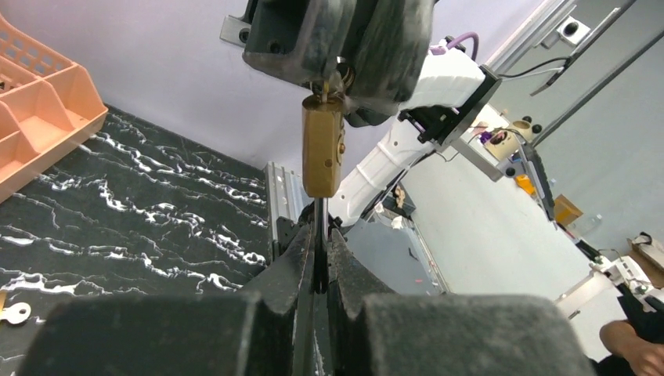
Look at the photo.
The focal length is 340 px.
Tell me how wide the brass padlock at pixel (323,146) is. ~0.6 in.
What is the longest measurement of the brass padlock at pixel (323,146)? ~1.2 in.
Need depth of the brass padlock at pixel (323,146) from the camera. ~4.4 in.
